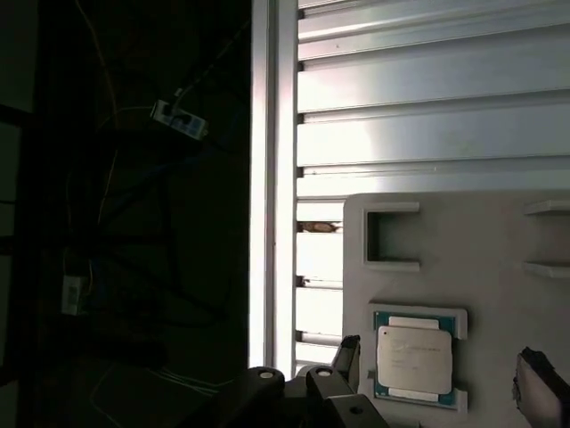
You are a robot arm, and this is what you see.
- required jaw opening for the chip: 1.7 inches
